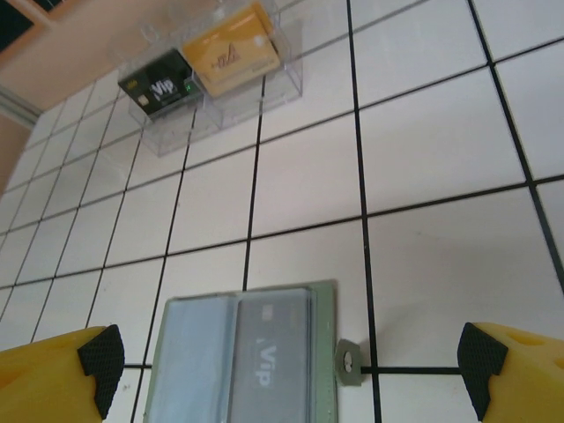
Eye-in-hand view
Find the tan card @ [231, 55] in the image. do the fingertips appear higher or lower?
The fingertips are lower in the image.
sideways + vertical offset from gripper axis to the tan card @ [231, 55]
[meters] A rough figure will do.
The alignment correction needed for the tan card @ [231, 55] in gripper coordinates is 0.05 meters left and 0.06 meters up.
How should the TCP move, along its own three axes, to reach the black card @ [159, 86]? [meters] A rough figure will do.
The TCP reaches the black card @ [159, 86] after a tool-frame translation of 0.14 meters left, 0.03 meters up and 0.33 meters forward.
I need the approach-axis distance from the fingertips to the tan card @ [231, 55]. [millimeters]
The along-axis distance from the fingertips to the tan card @ [231, 55] works out to 303 millimeters.
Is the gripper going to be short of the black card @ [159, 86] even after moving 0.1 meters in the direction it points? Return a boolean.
true
